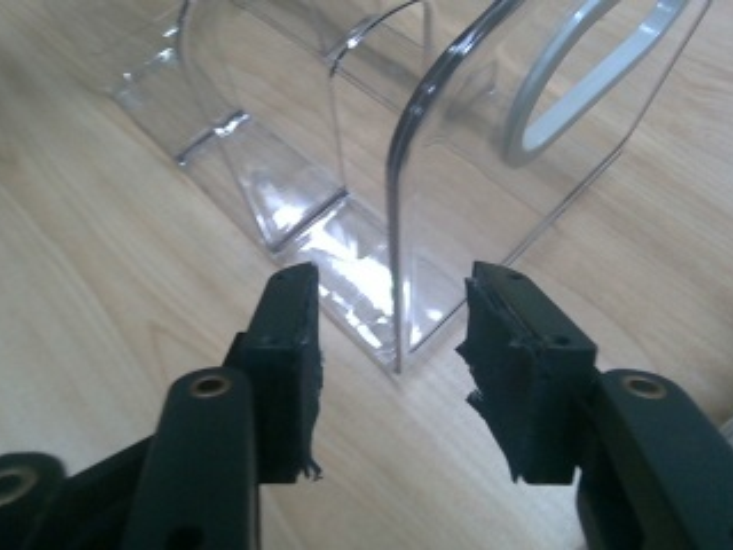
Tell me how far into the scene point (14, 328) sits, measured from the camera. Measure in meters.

0.222

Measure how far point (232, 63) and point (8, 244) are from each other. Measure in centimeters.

15.5

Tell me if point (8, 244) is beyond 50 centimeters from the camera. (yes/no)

no

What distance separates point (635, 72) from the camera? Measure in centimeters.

25.9

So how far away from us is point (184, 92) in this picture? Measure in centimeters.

27.9

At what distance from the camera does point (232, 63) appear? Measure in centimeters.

28.6

